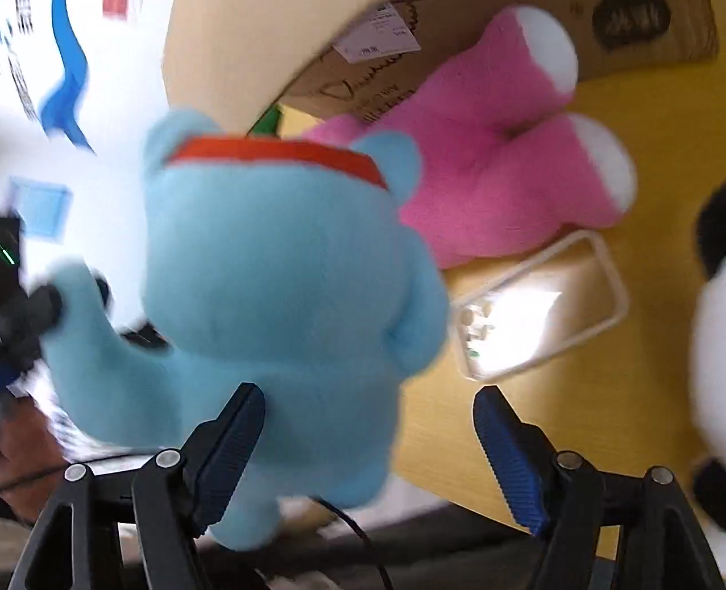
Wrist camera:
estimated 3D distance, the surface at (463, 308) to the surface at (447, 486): 18.2 cm
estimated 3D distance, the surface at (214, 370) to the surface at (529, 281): 25.1 cm
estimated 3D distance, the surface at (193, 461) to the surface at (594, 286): 26.7 cm
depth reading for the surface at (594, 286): 22.1 cm
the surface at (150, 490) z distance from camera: 5.4 cm
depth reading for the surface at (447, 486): 30.8 cm
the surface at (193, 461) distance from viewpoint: 6.6 cm
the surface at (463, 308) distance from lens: 32.8 cm
